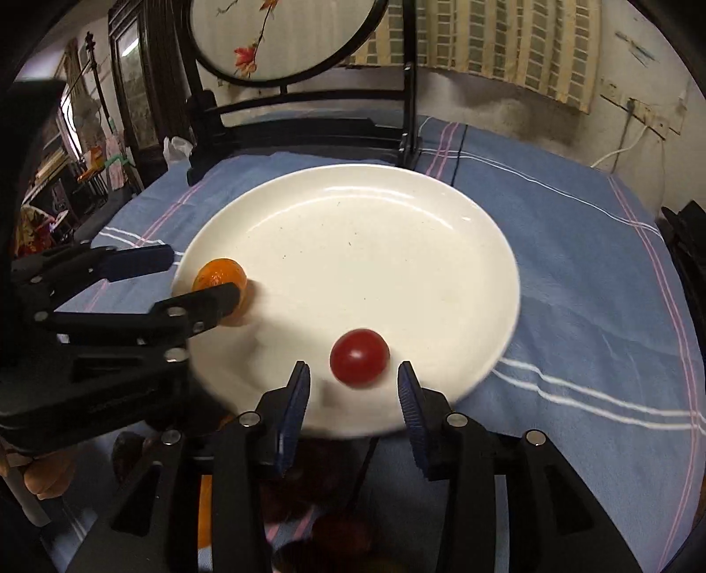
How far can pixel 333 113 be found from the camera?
47.7cm

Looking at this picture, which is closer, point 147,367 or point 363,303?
point 147,367

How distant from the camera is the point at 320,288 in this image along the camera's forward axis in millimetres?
200

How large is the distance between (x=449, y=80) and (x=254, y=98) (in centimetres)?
74.8

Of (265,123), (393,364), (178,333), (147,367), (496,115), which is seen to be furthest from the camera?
(496,115)

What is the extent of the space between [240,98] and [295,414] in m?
1.422

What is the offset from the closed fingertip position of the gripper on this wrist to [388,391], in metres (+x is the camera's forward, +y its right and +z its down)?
(0.017, 0.018, 0.015)

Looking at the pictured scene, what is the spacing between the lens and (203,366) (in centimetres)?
13.9

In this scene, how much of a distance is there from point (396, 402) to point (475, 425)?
7.1cm

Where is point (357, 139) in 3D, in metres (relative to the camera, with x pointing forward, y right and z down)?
(0.311, 0.003, -0.209)

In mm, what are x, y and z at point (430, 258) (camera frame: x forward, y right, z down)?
(211, 61, -33)

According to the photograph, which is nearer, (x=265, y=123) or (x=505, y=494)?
(x=505, y=494)

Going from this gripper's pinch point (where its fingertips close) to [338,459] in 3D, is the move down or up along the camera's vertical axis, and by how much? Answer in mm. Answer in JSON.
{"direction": "down", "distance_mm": 51}

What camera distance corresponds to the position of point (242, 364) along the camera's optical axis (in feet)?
0.527

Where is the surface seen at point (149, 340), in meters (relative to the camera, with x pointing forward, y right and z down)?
(0.078, -0.075, 0.015)

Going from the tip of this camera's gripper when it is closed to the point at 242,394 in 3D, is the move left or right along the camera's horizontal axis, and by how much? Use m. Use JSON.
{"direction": "left", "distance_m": 0.062}

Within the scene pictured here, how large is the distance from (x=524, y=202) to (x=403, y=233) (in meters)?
0.179

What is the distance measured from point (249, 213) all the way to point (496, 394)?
259 mm

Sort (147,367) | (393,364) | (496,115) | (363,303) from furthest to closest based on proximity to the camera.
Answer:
(496,115), (363,303), (393,364), (147,367)

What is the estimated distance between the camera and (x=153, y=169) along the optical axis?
1.207 meters

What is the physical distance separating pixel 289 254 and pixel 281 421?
0.550 feet

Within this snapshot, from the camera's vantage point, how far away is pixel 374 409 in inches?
5.42

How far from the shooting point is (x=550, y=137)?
0.636 meters

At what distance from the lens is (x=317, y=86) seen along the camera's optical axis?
81.8 centimetres

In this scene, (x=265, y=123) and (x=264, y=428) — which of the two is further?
(x=265, y=123)

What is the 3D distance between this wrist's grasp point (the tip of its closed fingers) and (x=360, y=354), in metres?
0.011

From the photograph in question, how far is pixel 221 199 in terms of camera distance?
0.994ft
